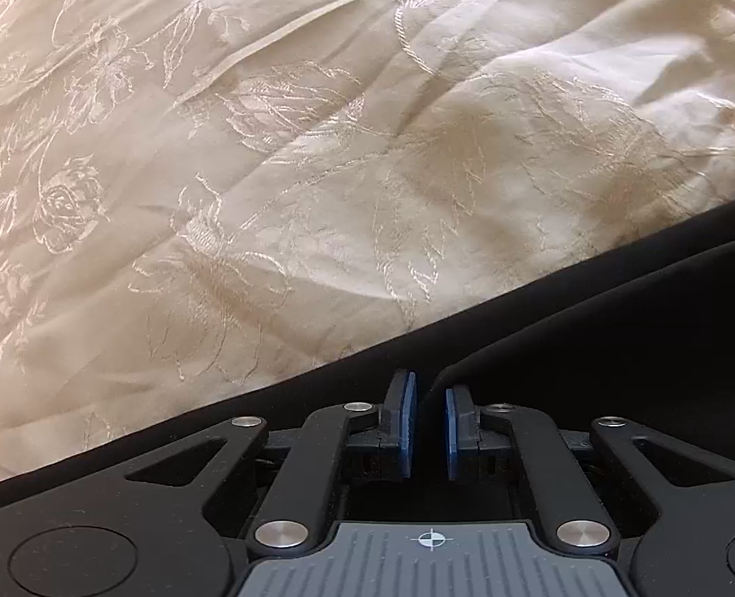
Prompt: how far is it the surface at [659, 493] to the surface at [336, 212]
In millimeters, please. A rough figure will do. Answer in JSON.
Response: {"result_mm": 152}

Prompt: Where in the image can you see the cream bedspread? Answer in JSON.
Response: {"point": [297, 82]}

